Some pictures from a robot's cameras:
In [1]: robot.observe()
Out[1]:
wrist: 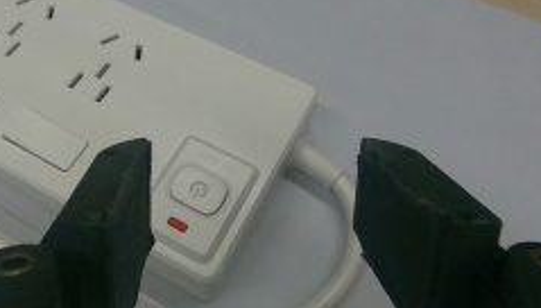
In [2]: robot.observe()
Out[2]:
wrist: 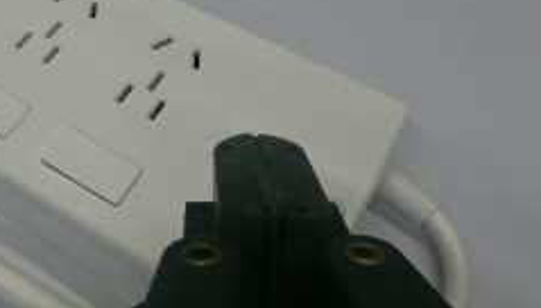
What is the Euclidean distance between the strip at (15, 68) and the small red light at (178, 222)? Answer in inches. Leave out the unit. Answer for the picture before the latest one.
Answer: 3.6
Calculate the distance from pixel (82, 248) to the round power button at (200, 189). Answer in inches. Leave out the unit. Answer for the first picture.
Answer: 3.7
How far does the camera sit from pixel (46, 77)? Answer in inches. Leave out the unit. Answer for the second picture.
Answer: 6.2
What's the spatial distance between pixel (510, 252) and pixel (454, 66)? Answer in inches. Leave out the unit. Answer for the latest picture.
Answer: 2.9
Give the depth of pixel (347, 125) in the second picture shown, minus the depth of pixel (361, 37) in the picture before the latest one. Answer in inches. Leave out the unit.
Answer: -3.2
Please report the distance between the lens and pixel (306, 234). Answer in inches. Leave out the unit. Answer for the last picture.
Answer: 3.0
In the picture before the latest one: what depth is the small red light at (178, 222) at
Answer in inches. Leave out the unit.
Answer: 6.1
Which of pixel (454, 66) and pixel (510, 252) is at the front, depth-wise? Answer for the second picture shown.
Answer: pixel (510, 252)
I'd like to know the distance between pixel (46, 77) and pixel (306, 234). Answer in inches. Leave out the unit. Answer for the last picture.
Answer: 4.7
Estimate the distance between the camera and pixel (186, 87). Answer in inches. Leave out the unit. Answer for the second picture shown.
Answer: 6.3
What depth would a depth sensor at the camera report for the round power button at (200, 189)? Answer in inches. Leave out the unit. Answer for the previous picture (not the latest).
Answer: 6.4
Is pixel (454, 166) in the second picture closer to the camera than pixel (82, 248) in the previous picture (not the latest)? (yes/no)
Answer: no
